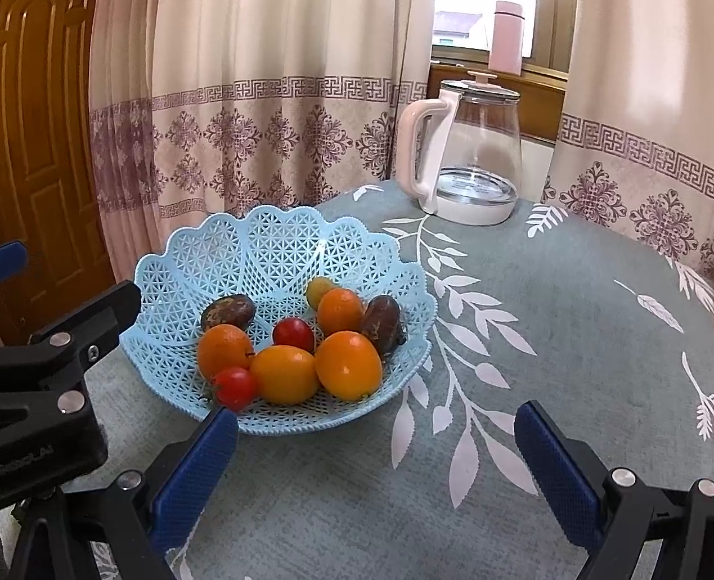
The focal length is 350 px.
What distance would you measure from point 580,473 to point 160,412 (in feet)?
0.761

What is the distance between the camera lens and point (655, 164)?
0.404 m

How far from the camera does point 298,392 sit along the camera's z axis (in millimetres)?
199

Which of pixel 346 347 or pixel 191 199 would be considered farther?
pixel 191 199

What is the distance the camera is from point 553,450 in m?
0.079

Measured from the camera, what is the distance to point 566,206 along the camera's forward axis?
0.516m

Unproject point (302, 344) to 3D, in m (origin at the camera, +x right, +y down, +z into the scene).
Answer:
(-0.037, 0.036, 0.230)

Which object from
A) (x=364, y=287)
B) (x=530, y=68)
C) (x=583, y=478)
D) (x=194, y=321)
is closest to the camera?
(x=583, y=478)

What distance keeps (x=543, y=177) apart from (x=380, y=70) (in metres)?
0.376

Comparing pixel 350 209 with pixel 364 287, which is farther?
pixel 350 209

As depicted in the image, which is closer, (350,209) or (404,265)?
(404,265)

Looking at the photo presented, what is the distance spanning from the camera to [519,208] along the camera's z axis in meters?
0.502

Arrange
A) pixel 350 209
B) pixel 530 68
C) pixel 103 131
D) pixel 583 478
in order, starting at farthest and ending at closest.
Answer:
pixel 103 131 → pixel 530 68 → pixel 350 209 → pixel 583 478

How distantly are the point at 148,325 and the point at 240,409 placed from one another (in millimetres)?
91

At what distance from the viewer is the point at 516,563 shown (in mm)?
126

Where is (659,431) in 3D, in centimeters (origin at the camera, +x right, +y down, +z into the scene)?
(24.1, 11.0, 17.9)

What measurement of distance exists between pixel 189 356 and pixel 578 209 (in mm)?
629

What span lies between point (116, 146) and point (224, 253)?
1.276m

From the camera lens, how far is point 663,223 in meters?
0.431

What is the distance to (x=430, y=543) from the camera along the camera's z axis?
14.1 centimetres

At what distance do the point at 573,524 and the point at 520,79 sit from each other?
0.689 meters

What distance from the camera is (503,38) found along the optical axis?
0.493 m

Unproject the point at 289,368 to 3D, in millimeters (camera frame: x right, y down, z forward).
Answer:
(-40, 46, 199)
